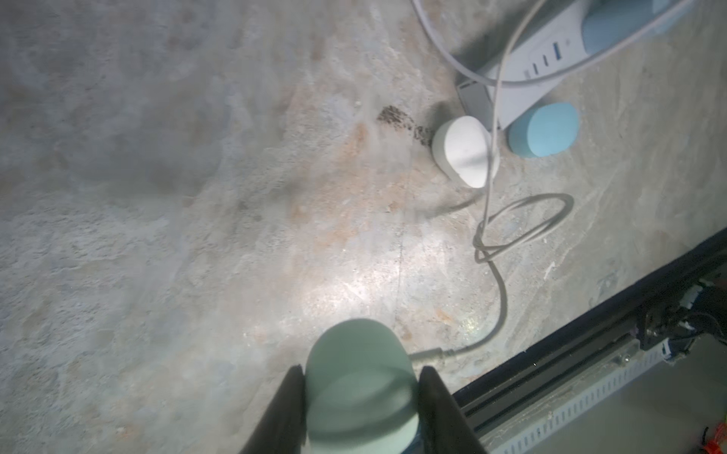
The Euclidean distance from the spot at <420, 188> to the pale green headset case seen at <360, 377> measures 177 mm.
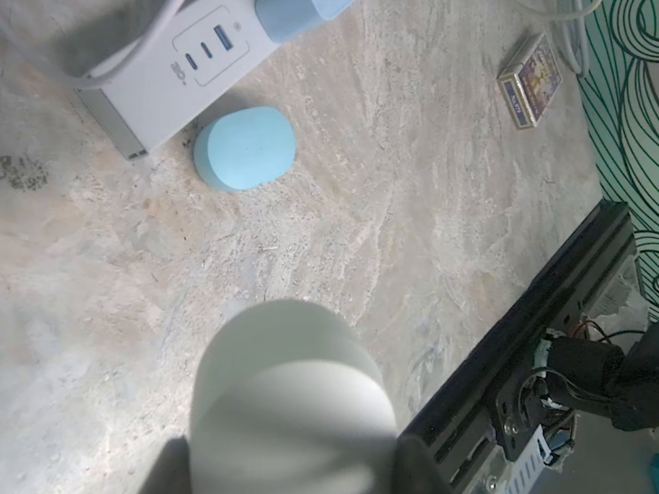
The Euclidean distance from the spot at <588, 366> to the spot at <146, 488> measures 461 mm.
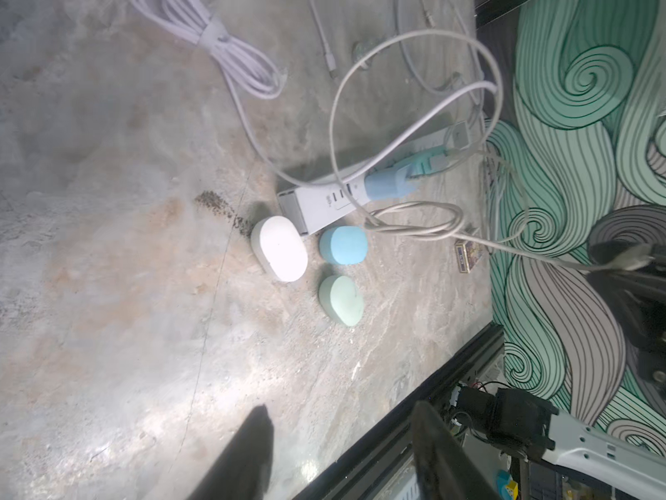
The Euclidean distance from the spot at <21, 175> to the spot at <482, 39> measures 884 mm.
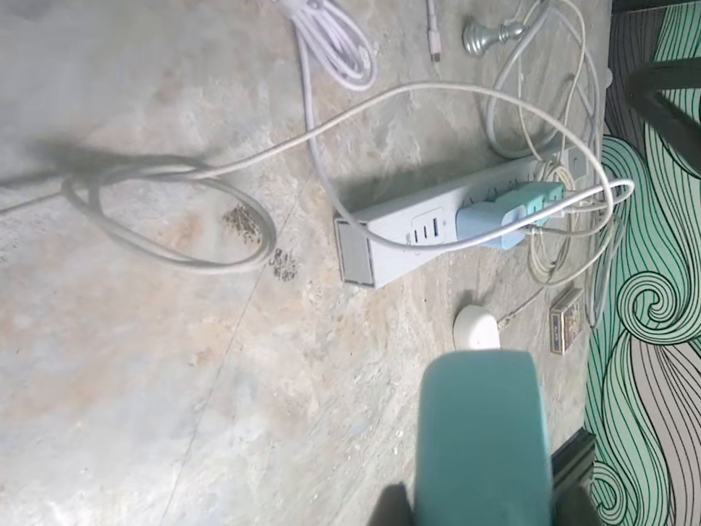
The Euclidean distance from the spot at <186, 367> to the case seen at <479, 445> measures 213 mm.
